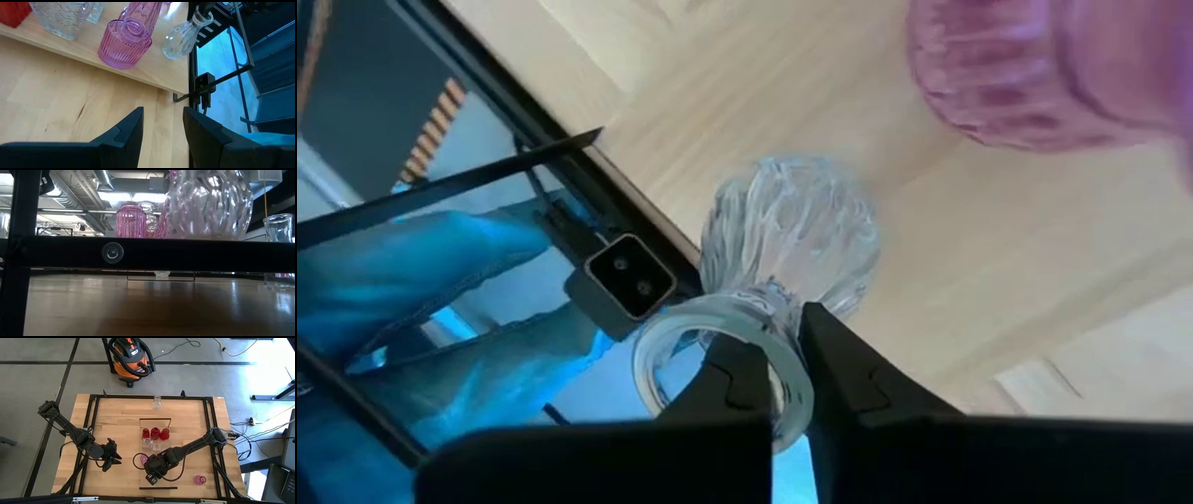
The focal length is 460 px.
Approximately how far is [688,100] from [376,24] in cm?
25.0

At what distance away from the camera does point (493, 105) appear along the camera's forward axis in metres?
0.276

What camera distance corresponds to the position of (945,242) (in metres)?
0.175

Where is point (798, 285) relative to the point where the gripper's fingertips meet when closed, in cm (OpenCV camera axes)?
(0.4, -1.0, 1.2)

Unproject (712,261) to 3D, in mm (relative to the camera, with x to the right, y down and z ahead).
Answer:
(-9, 3, 131)

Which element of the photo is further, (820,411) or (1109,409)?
(1109,409)

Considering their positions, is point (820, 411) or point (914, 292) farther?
point (914, 292)

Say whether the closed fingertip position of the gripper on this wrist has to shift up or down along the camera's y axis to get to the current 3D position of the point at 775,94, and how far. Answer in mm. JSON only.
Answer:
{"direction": "up", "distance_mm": 78}

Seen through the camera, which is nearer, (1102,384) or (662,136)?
(662,136)

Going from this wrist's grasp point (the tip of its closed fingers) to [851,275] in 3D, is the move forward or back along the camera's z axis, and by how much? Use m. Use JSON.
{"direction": "forward", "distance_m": 0.022}

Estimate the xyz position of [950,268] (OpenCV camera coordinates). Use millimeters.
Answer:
(81, 7, 179)

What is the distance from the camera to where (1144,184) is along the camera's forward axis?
145 mm

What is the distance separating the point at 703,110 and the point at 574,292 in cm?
12.3

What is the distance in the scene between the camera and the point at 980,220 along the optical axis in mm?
167

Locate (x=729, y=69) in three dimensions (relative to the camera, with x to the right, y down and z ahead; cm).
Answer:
(-0.5, -7.0, 17.6)

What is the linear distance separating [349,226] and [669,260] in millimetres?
164

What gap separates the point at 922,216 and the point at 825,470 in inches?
4.75

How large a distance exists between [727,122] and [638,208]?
0.115 m

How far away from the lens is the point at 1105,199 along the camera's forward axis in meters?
0.151

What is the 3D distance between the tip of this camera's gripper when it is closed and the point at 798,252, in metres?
0.024

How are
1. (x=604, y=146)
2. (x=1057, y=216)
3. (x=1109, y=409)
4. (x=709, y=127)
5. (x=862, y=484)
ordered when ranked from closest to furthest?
(x=862, y=484), (x=1057, y=216), (x=709, y=127), (x=604, y=146), (x=1109, y=409)

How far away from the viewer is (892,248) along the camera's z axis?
7.22 inches

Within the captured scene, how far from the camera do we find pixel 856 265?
13.3 centimetres

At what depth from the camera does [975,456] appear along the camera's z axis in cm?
3.7

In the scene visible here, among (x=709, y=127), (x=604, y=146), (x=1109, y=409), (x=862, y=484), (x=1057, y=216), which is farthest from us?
(x=1109, y=409)

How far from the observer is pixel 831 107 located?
0.169 m

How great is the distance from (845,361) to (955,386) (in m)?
0.154
